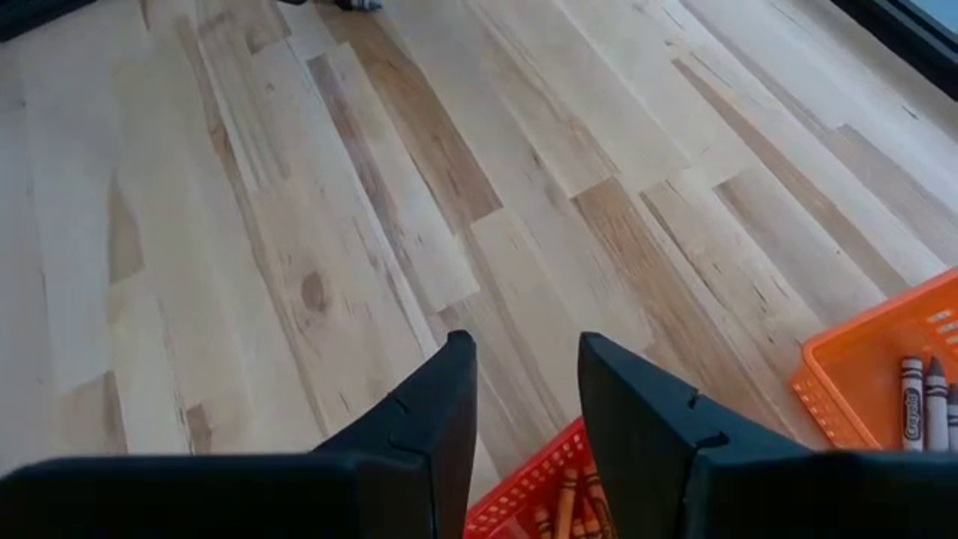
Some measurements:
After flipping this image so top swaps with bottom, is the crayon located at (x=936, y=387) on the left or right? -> Right.
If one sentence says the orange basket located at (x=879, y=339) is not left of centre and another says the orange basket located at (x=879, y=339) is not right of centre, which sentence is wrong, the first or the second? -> The second.
